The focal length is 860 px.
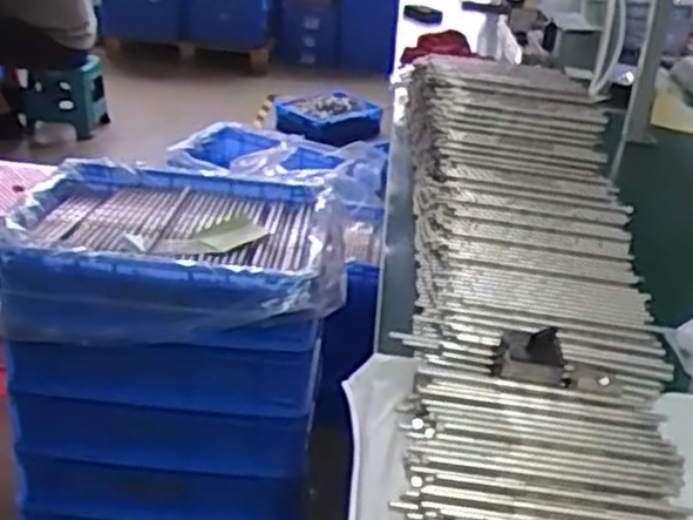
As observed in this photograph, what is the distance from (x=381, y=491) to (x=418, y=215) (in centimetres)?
52.3

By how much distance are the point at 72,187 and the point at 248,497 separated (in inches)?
20.32

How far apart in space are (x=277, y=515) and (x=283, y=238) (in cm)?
39.2

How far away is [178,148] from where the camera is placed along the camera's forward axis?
211.9 centimetres

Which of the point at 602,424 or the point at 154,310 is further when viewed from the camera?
the point at 154,310

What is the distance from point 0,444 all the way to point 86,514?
0.618 m

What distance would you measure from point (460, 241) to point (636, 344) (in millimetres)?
233

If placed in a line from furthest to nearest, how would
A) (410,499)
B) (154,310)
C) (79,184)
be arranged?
(79,184), (154,310), (410,499)

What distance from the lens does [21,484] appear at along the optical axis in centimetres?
123.2

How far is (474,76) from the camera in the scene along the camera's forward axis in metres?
1.234

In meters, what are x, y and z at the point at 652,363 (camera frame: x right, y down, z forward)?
(0.304, 0.102, 0.844)

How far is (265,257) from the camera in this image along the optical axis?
1125 millimetres

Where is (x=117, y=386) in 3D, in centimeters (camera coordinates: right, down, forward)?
(-29.7, 16.4, 112.7)

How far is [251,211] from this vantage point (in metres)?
1.265

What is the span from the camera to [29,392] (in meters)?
1.144

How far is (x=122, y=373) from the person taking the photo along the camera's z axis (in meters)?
1.113

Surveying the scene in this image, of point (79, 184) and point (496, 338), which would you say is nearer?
point (496, 338)

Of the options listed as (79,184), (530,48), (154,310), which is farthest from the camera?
(530,48)

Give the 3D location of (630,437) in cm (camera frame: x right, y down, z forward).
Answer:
(24.8, 15.5, 74.7)

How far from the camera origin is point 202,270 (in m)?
1.062

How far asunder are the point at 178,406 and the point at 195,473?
0.394 ft

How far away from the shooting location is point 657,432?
0.750 metres

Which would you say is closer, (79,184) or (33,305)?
(33,305)
